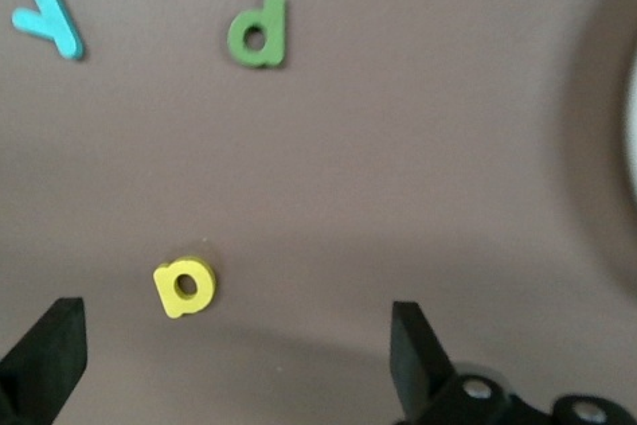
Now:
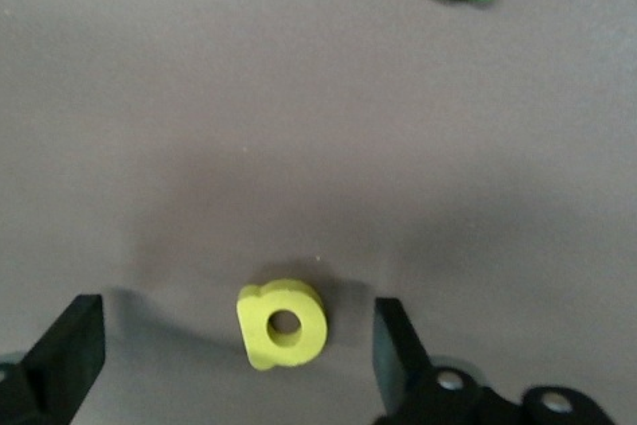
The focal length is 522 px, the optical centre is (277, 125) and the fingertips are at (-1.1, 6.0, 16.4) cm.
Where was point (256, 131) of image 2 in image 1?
[154, 161]
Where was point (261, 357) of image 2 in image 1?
[173, 309]
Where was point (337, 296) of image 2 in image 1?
[221, 264]
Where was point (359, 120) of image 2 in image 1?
[214, 147]
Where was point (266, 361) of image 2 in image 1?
[177, 311]
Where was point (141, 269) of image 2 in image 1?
[93, 264]
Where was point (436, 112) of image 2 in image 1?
[257, 136]
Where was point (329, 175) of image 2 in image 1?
[203, 184]
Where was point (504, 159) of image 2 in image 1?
[303, 160]
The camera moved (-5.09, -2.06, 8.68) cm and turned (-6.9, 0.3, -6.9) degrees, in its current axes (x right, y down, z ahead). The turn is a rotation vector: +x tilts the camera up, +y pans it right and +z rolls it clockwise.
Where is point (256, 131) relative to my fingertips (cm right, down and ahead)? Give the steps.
Same point in image 1: (154, 161)
Lens distortion: small
With the camera's turn undone = (154, 161) rotated by (6.9, -0.3, 6.9) degrees = (151, 83)
Parallax in x = 151 − 256 = -105 px
Pixels from centre = 151 − 277 = -126 px
Depth = (focal length × move right − pixels from centre × move ahead) / parallax = (522 × (-5.09) − (-126) × 8.68) / (-105) = (-2656.98 − (-1093.68)) / (-105) = -1563.3 / (-105) = 14.9 cm
Right of the camera = (x − centre x) × depth / focal length = (256 − 277) × 14.9 / 522 = -0.6 cm
Down from the camera = (y − centre y) × depth / focal length = (131 − 125) × 14.9 / 522 = 0.2 cm
Offset = (right, down, depth) − fingertips = (-0.6, 0.2, 14.9) − (-1.1, 6.0, 16.4) = (0.5, -5.8, -1.5) cm
Between the fingers? no
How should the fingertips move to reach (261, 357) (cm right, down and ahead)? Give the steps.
Same point in image 1: (173, 309)
Lens distortion: small
With the camera's turn undone = (173, 309) rotated by (6.9, -0.3, 6.9) degrees = (157, 228)
Parallax in y = 228 − 357 = -129 px
Pixels from centre = 228 − 125 = 103 px
Depth = (focal length × move down − pixels from centre × move ahead) / parallax = (522 × (-2.06) − 103 × 8.68) / (-129) = (-1075.32 − 894.04) / (-129) = -1969.36 / (-129) = 15.3 cm
Right of the camera = (x − centre x) × depth / focal length = (261 − 277) × 15.3 / 522 = -0.5 cm
Down from the camera = (y − centre y) × depth / focal length = (357 − 125) × 15.3 / 522 = 6.8 cm
Offset = (right, down, depth) − fingertips = (-0.5, 6.8, 15.3) − (-1.1, 6.0, 16.4) = (0.6, 0.8, -1.1) cm
Between the fingers? yes
